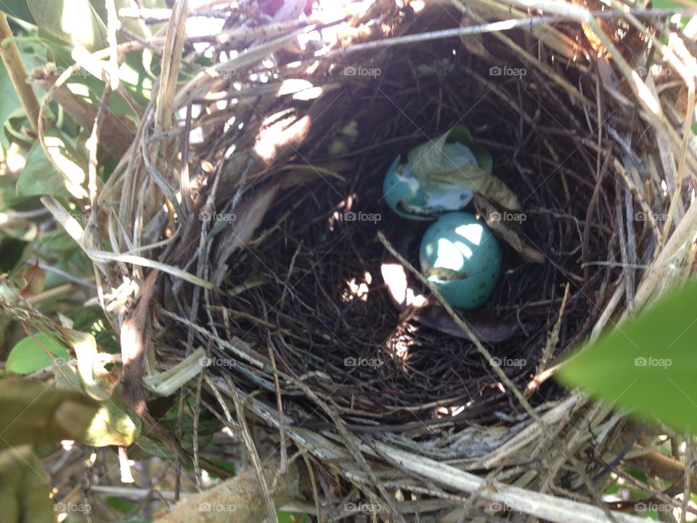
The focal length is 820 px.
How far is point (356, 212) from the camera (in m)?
0.22
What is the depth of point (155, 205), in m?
0.17
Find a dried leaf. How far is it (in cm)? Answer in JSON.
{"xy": [463, 176], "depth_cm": 20.6}
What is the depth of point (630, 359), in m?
0.09
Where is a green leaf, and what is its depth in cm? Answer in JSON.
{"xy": [46, 171], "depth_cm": 17.4}
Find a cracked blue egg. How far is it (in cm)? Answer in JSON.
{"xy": [461, 259], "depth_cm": 20.3}
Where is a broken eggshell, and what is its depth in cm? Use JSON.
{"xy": [428, 192], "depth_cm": 20.9}
